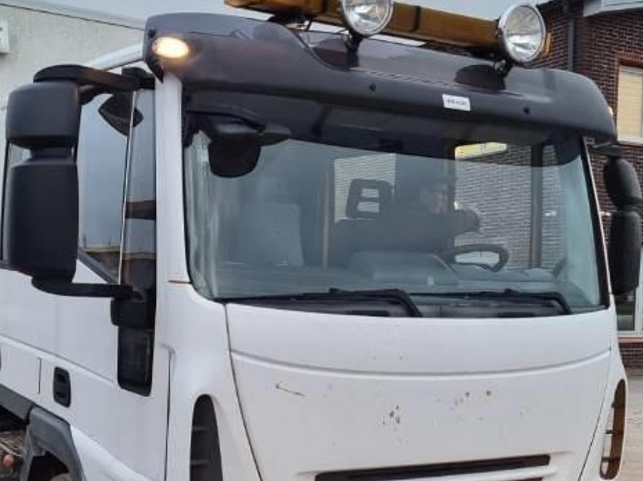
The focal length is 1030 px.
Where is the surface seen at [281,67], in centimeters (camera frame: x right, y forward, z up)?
(-14, 359, 59)

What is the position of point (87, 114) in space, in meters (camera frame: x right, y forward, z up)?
(-0.95, 4.23, 0.51)

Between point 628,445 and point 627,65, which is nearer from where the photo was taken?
point 628,445

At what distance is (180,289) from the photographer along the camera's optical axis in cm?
335

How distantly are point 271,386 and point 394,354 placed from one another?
17.9 inches

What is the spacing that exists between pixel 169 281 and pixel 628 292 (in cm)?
210

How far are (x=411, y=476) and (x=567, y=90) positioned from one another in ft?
5.70

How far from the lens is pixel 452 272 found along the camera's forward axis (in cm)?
386

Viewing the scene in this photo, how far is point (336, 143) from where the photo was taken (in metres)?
3.75

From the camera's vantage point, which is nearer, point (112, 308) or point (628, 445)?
point (112, 308)

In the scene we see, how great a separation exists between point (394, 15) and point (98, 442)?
2.03 m

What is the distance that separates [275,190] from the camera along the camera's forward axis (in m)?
3.59

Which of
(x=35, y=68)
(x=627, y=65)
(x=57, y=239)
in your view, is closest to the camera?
(x=57, y=239)

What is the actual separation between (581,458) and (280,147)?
1.66m

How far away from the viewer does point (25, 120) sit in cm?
339

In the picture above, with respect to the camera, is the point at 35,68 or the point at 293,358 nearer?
the point at 293,358

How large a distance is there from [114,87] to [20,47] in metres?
2.19

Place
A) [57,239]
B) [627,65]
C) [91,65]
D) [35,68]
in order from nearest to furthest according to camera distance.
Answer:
[57,239] → [91,65] → [35,68] → [627,65]

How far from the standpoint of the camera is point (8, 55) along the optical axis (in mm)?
5632

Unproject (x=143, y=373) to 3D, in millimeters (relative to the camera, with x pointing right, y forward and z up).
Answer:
(-609, 3476, -454)

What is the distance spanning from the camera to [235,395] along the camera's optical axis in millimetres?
3241

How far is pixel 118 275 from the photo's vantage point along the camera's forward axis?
3.73 m

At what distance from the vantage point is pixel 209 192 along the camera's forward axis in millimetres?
3491
